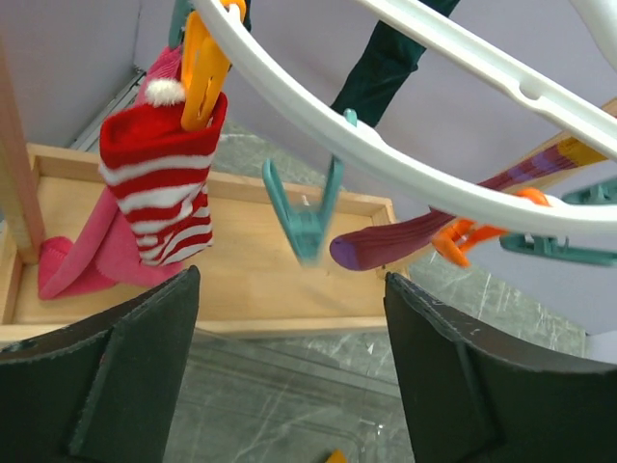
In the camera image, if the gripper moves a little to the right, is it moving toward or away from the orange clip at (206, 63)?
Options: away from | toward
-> away from
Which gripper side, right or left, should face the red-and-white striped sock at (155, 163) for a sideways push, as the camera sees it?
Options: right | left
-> left
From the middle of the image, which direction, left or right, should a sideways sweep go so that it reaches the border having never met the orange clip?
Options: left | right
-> right
